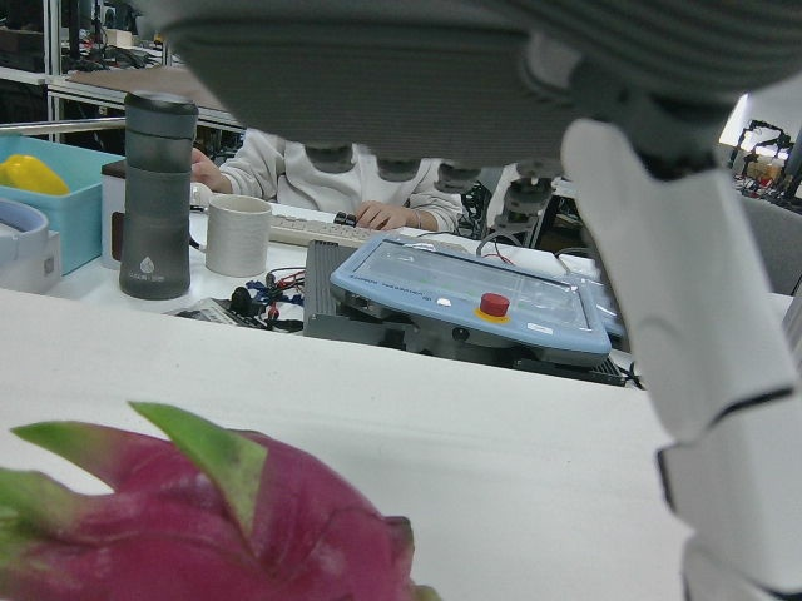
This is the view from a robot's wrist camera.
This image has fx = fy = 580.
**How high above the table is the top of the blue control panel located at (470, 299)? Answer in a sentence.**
Measured up from the table, the highest point of the blue control panel located at (470, 299) is at 3.6 cm.

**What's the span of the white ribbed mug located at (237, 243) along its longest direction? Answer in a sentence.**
Judging from the image, the white ribbed mug located at (237, 243) is about 12.1 cm long.

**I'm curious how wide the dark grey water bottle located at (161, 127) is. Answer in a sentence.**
The width of the dark grey water bottle located at (161, 127) is 6.7 cm.

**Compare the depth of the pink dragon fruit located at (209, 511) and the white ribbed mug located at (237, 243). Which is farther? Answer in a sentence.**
Of the pink dragon fruit located at (209, 511) and the white ribbed mug located at (237, 243), the one with the larger depth is the white ribbed mug.

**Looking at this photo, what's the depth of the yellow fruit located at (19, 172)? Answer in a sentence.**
The yellow fruit located at (19, 172) sits 75.5 cm from the camera.

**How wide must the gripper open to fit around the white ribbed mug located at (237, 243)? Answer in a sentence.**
Side to side, the width of the white ribbed mug located at (237, 243) is about 8.1 cm.

